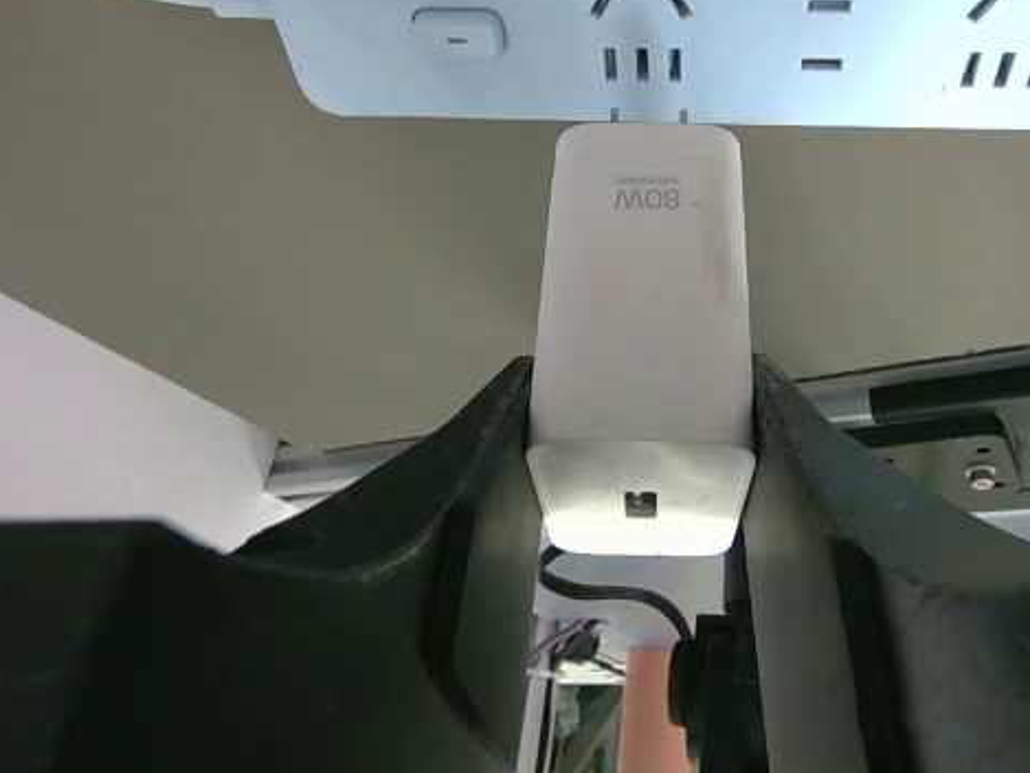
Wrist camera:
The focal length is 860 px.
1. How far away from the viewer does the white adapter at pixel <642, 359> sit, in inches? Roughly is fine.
5 in
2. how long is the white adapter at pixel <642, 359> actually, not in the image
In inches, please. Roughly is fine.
3 in
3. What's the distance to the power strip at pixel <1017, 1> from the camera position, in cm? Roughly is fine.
15 cm
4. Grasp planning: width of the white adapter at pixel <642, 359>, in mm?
31 mm
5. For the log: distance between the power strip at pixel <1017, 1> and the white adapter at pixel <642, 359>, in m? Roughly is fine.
0.10 m
